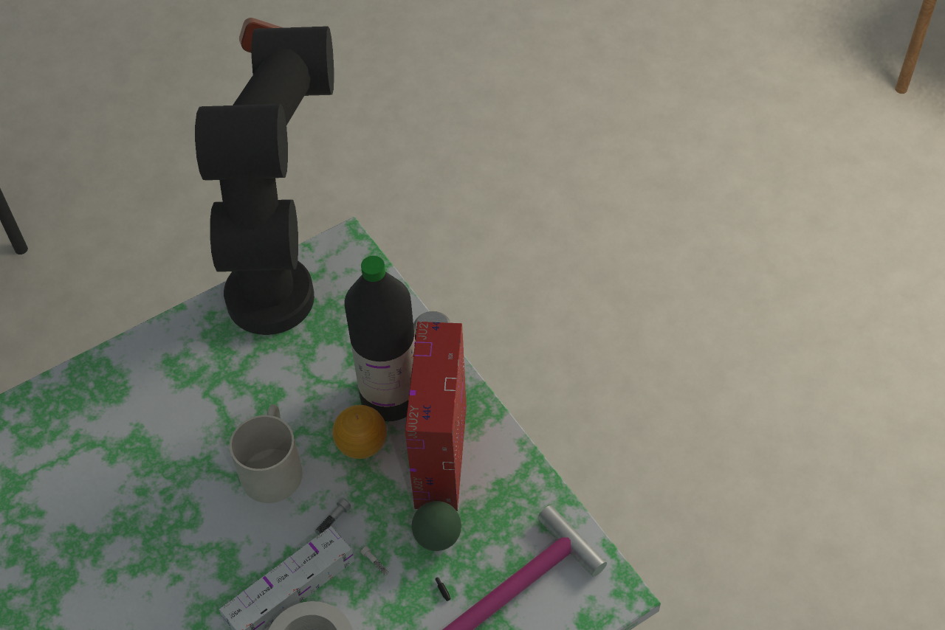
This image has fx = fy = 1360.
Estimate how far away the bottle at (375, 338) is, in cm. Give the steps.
Actual size ≈ 8.6 cm
Opposite edges: (350, 341), (414, 335)
Size in the image = √((414 − 350)² + (341 − 335)²) = 64 px
Depth = focal length × actual size / size in the image = 1360 × 8.6 / 64 = 182.8 cm
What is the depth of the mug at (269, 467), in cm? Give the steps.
Actual size ≈ 12.1 cm
Opposite edges: (253, 417), (280, 500)
Size in the image = √((280 − 253)² + (500 − 417)²) = 87 px
Depth = focal length × actual size / size in the image = 1360 × 12.1 / 87 = 189.1 cm
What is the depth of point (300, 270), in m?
2.084
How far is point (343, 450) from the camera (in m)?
1.893
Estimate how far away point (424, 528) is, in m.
1.797
